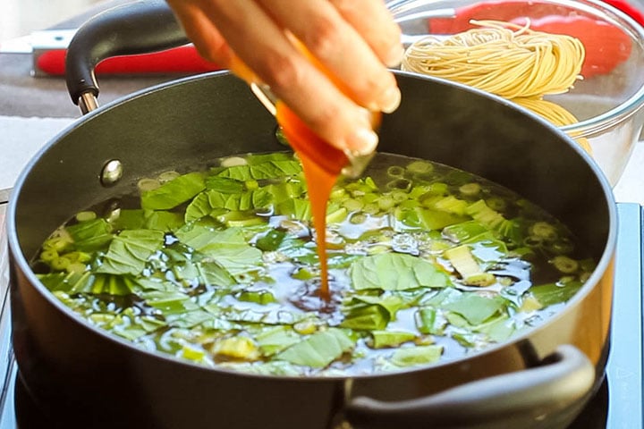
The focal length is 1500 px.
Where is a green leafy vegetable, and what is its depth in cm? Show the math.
Pixel: (395, 273)
Edge pixels: (350, 271), (448, 277)
Size in pixels = √((448 − 350)² + (277 − 271)²) = 98 px
Physical size ≈ 4.8 cm
Distance from the camera = focal length × physical size ÷ size in pixels = 1500 × 4.8 ÷ 98 = 73.5 cm
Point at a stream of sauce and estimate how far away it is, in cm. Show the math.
Pixel: (315, 178)
Edge pixels: (283, 103), (329, 299)
Size in pixels = √((329 − 283)² + (299 − 103)²) = 201 px
Physical size ≈ 8.8 cm
Distance from the camera = focal length × physical size ÷ size in pixels = 1500 × 8.8 ÷ 201 = 65.7 cm
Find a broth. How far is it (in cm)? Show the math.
Pixel: (269, 264)
Edge pixels: (32, 264), (591, 264)
Size in pixels = 591 − 32 = 559 px
Physical size ≈ 27.8 cm
Distance from the camera = focal length × physical size ÷ size in pixels = 1500 × 27.8 ÷ 559 = 74.6 cm
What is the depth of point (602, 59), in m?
0.993
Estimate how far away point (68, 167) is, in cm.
76.9
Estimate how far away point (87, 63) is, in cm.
77.4
